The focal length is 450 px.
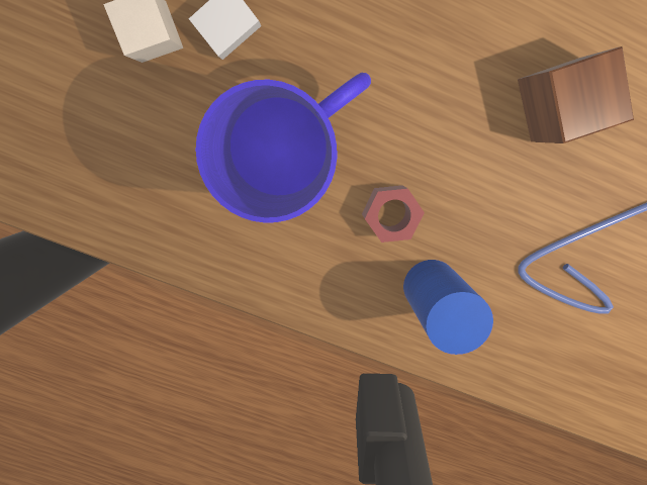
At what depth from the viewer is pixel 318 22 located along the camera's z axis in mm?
318

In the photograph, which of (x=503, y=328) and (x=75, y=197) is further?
(x=503, y=328)

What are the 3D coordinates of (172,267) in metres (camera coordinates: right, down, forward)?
(-0.121, 0.020, 0.358)

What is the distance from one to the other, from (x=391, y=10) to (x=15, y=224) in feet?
1.064

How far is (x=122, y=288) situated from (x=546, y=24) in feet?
3.603

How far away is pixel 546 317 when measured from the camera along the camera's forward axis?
377 millimetres

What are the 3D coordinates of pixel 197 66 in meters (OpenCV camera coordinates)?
(-0.090, -0.127, 0.322)

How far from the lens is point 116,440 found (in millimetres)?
1253

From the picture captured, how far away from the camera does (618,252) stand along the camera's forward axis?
0.365 metres

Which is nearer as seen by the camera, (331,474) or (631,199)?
(631,199)

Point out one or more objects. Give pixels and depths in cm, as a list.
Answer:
- mug [271,148]: 33.4 cm
- block [224,24]: 30.2 cm
- cube [144,28]: 28.7 cm
- nut [406,221]: 34.0 cm
- cylinder [447,307]: 29.2 cm

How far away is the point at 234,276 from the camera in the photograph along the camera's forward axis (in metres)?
0.361

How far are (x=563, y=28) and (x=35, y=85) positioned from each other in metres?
0.382

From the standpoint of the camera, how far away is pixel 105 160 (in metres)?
0.337

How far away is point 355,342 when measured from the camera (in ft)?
1.241

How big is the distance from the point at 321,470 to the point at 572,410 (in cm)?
105.3

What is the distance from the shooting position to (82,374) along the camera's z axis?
1201mm

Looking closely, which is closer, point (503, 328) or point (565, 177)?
point (565, 177)
